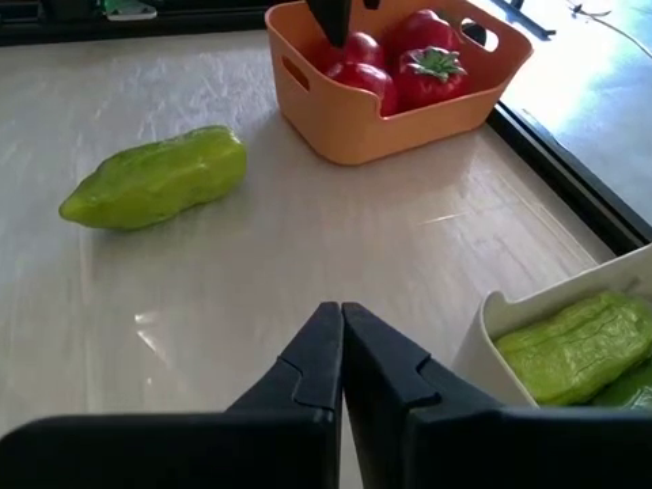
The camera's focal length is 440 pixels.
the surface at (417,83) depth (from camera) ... 14 in
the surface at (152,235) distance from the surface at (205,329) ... 3 in
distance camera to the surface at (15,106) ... 15 in
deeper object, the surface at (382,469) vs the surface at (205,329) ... the surface at (205,329)
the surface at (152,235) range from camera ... 12 in
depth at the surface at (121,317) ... 10 in
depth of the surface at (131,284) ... 11 in
